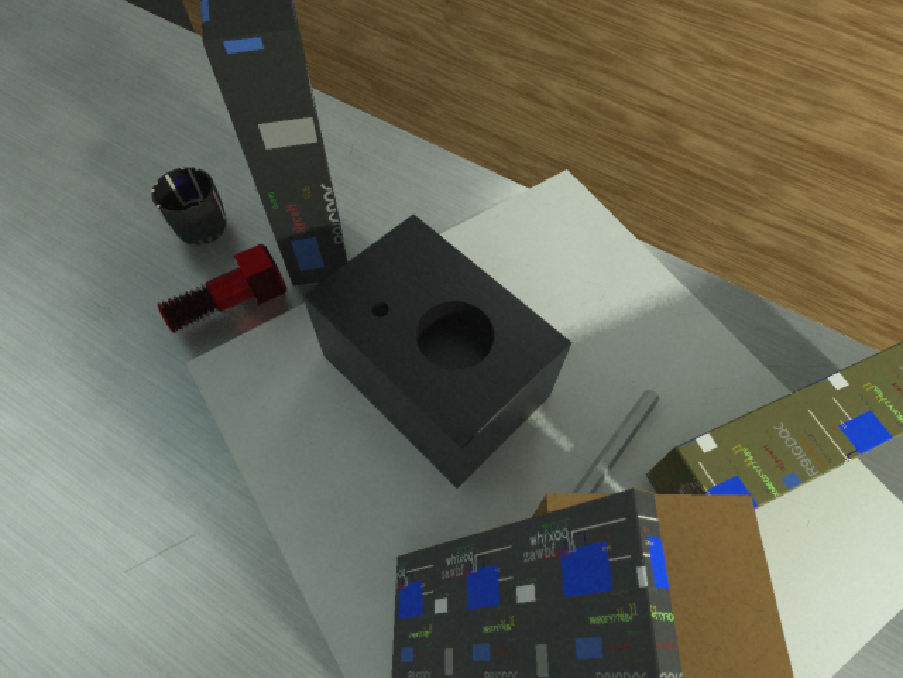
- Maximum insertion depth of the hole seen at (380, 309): 0.6 cm
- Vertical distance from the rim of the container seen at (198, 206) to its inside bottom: 2.8 cm
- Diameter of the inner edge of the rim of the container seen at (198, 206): 3.3 cm
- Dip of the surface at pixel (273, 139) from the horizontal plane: 90°
